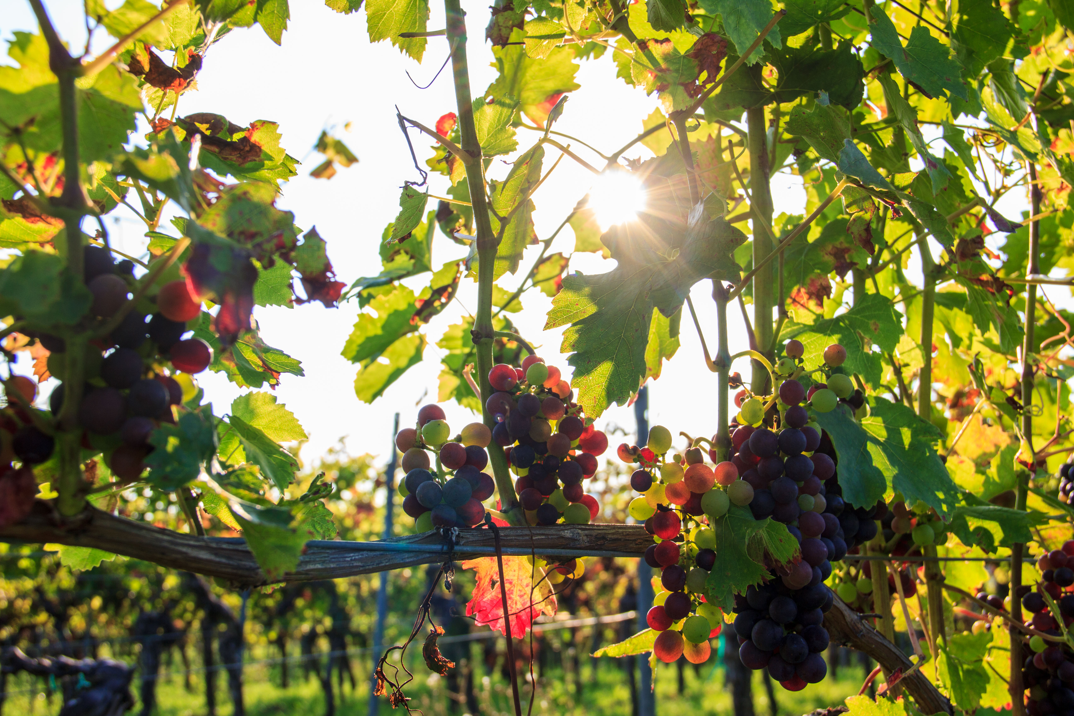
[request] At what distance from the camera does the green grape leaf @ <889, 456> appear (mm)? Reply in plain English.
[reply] Relative to the camera, the green grape leaf @ <889, 456> sits at a depth of 544mm.
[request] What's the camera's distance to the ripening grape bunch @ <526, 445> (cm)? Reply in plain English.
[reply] In camera coordinates, the ripening grape bunch @ <526, 445> has a depth of 47.7cm.
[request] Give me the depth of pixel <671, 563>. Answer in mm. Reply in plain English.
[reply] The depth of pixel <671, 563> is 476mm.
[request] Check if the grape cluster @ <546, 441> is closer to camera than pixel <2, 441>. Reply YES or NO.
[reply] NO.
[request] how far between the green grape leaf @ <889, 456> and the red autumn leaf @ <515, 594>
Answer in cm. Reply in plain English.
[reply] The distance separating the green grape leaf @ <889, 456> and the red autumn leaf @ <515, 594> is roughly 25.9cm.
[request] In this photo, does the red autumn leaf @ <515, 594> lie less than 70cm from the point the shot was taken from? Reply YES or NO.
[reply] YES.
